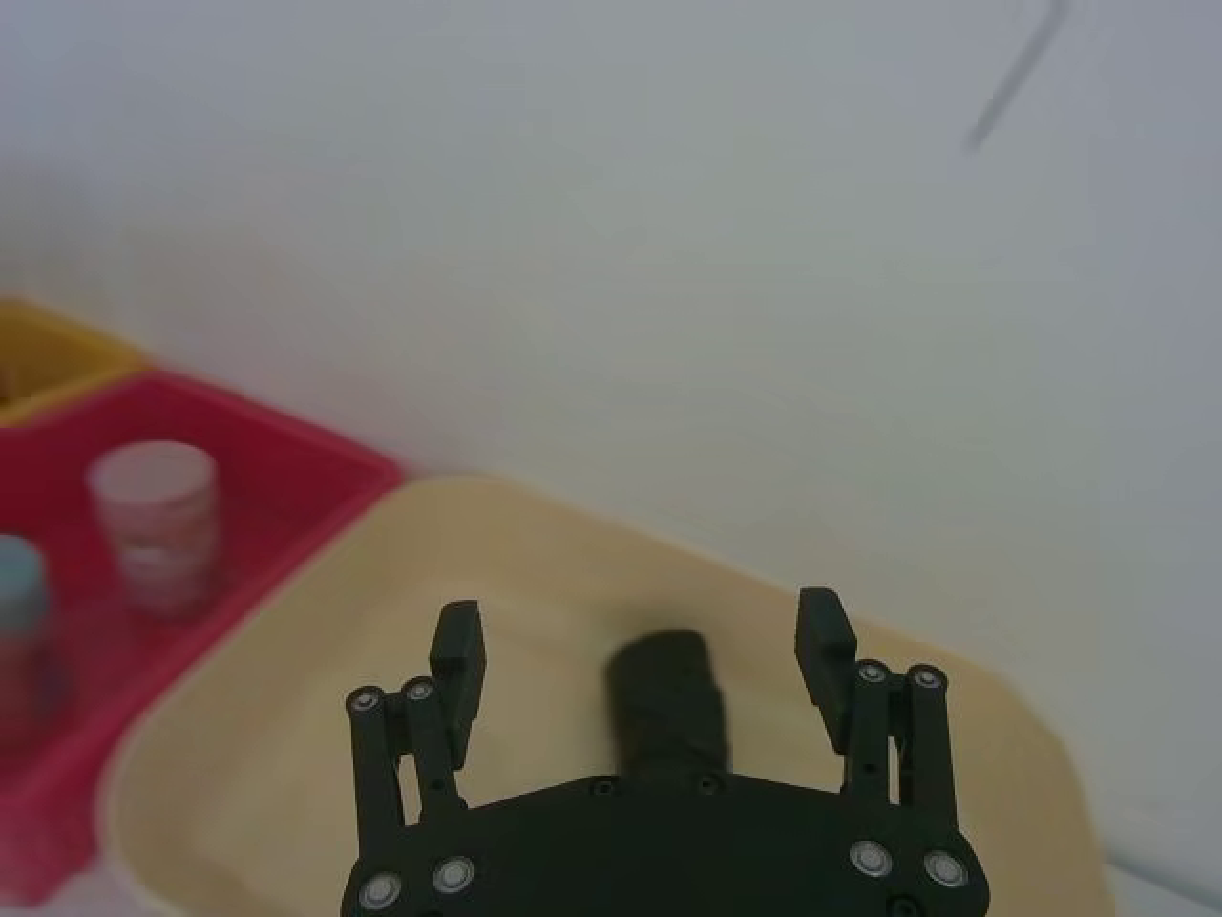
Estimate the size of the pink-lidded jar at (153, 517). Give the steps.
Actual size ≈ 8.8 cm
Edges: (150, 441), (159, 615)
Apparent size = √((159 − 150)² + (615 − 441)²) = 174 px
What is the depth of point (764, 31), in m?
0.263
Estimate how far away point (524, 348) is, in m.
0.372
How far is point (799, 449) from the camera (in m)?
0.347
